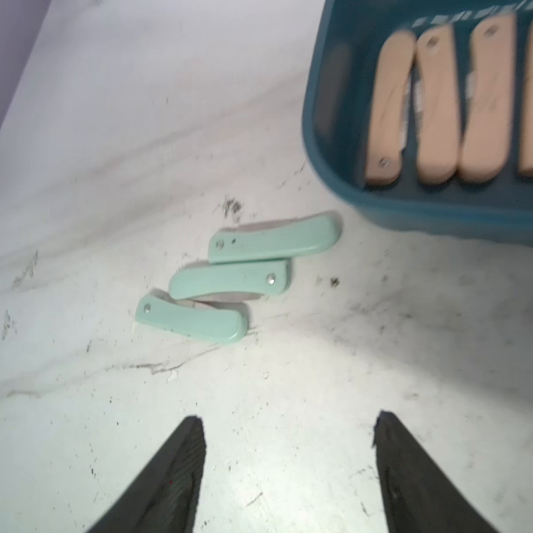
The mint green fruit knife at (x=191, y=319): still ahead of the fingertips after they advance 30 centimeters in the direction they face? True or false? false
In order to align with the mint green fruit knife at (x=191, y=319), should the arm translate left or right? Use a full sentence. In the photo, the mint green fruit knife at (x=191, y=319) is found to the left of the gripper.
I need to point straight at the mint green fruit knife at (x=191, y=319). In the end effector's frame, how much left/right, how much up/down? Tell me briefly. It's 7.1 centimeters left and 4.6 centimeters down.
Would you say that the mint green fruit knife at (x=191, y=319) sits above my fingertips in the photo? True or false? True.
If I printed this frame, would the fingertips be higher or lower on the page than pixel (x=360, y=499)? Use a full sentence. The fingertips are higher in the frame.
